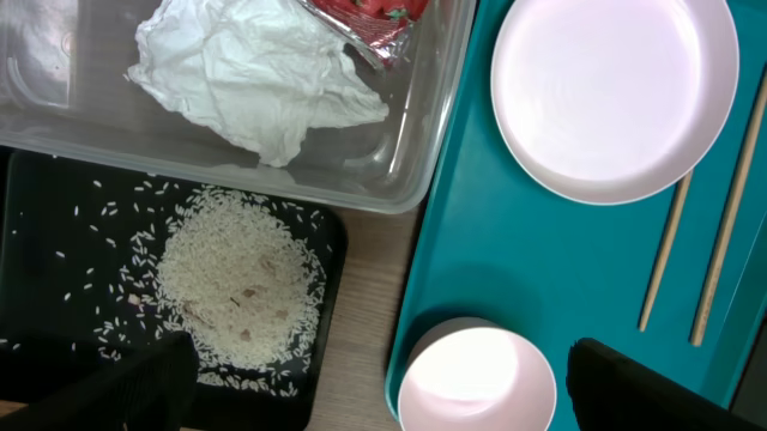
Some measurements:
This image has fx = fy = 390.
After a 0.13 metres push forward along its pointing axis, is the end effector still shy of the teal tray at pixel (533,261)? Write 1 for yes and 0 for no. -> 1
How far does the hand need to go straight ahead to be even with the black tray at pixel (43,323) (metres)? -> approx. 0.167 metres
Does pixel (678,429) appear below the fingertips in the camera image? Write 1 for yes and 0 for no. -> 1
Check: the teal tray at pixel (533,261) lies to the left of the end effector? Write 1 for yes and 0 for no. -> 0
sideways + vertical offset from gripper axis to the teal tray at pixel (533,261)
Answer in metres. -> right by 0.124 metres / down by 0.104 metres
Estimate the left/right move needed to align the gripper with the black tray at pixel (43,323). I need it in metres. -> left by 0.273 metres
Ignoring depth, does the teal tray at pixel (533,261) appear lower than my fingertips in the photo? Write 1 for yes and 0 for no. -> 0
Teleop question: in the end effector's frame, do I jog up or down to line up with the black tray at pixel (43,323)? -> down
